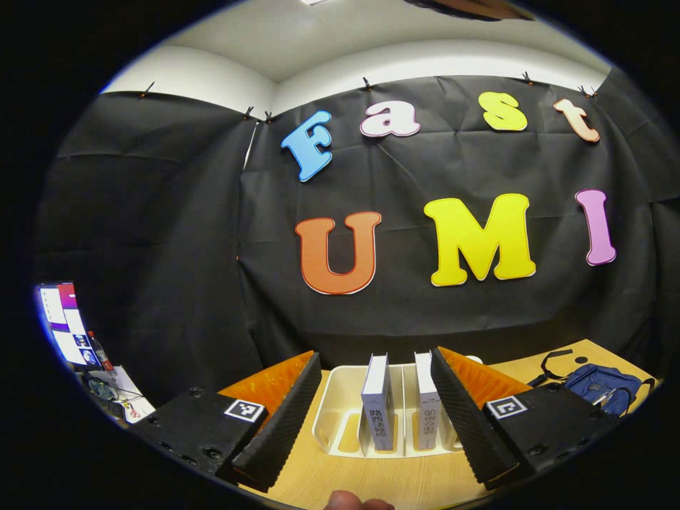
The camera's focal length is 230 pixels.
point column 508, row 258 or point column 338, row 229 in front = point column 508, row 258
camera-nearest of point column 195, row 338 and point column 383, row 376 = point column 383, row 376
point column 368, row 101 depth value (millimetres) = 715
camera depth of point column 385, row 137 (millimetres) = 679
distance from camera to point column 542, row 296 (millimetres) = 436
est. distance point column 542, row 296 to point column 385, row 137 (millimetres) = 781
